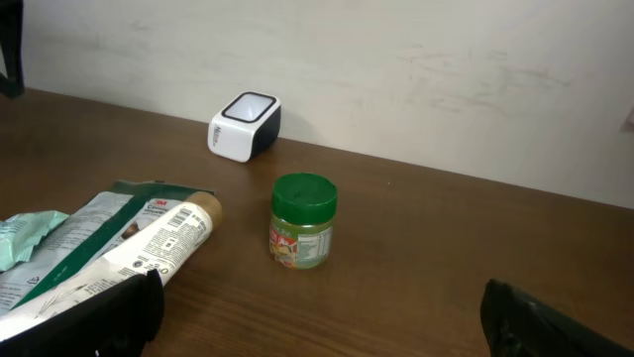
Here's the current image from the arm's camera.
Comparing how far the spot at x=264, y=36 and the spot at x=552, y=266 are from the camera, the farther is the spot at x=264, y=36.
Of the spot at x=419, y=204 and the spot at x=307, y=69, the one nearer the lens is the spot at x=419, y=204.
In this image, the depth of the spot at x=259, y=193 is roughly 46.5 centimetres.
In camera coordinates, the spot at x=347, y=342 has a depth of 27.2 centimetres.
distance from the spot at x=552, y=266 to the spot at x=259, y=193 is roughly 38.7 centimetres
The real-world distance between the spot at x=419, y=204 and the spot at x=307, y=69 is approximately 31.4 centimetres.
